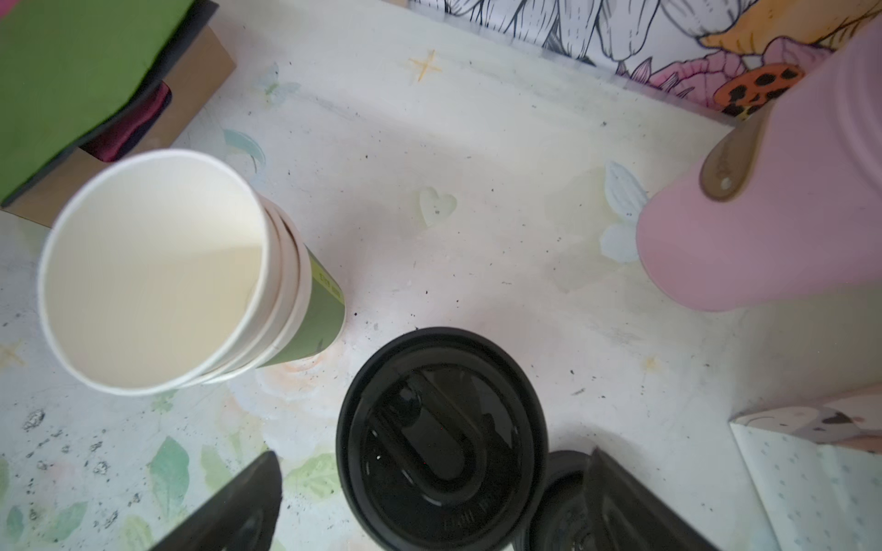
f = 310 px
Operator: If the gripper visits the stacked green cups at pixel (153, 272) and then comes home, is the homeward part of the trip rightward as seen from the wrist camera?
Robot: Yes
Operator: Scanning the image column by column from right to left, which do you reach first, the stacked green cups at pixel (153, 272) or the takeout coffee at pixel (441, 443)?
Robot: The takeout coffee
